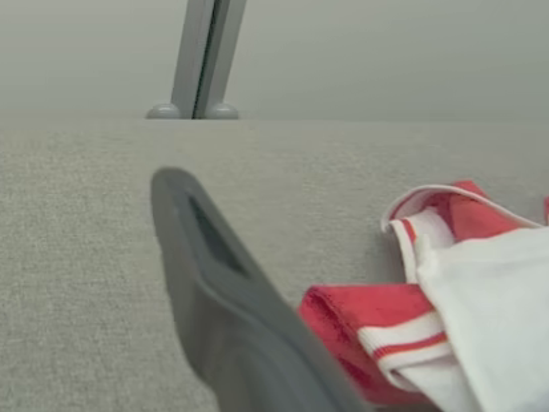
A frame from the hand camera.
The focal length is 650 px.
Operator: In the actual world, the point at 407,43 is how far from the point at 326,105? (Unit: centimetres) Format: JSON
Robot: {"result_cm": 11.2}
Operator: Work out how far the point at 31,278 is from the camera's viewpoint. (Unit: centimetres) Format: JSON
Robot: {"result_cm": 27.0}
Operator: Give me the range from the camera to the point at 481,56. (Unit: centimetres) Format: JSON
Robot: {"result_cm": 87.1}
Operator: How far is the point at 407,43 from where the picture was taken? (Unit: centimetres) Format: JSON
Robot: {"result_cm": 82.5}
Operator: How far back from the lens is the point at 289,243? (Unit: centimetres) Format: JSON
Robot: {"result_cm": 34.0}
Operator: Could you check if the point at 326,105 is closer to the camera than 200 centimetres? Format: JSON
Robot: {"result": true}
